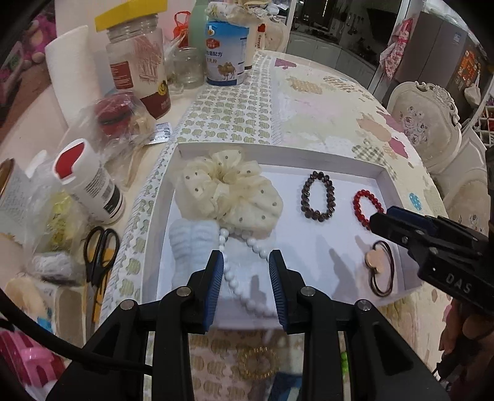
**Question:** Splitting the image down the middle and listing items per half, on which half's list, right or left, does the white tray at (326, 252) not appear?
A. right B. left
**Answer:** B

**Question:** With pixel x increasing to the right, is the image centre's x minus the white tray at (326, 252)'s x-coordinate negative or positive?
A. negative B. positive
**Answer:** A

